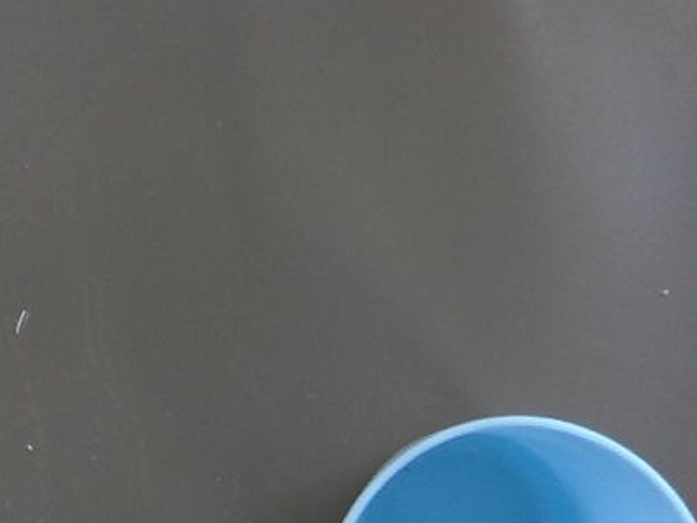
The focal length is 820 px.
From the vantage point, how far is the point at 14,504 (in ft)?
0.775

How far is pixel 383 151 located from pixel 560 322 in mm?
73

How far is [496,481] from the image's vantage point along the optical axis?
0.236m

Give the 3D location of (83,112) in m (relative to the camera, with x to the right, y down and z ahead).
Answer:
(-0.081, -0.046, 0.250)

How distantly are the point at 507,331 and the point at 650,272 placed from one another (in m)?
0.046

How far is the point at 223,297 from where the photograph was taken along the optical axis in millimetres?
244

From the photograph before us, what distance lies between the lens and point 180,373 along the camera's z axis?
24.1 cm

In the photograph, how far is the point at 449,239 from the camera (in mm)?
246

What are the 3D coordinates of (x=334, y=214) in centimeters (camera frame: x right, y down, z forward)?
(-0.4, -1.4, 24.7)

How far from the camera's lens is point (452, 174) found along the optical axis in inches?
9.80

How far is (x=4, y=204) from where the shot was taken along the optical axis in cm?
24.7

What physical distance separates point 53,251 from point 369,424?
0.108m

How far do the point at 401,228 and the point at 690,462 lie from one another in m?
0.108

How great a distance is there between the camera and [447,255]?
24.6 centimetres

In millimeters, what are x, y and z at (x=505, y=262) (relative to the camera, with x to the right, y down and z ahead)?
(47, 0, 246)

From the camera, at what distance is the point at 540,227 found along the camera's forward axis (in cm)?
24.7

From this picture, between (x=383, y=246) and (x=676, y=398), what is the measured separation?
0.096m

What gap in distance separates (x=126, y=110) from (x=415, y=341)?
112 millimetres
